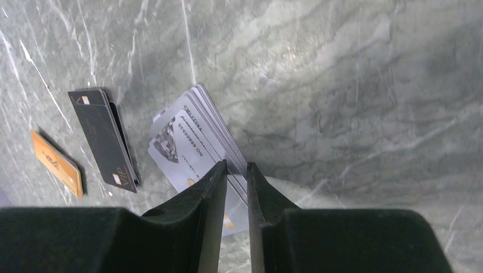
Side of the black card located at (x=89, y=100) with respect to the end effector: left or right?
left
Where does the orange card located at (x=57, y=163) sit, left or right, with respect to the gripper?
left
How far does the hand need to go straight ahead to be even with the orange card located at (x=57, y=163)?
8.5 cm
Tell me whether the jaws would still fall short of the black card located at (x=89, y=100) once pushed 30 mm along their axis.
yes
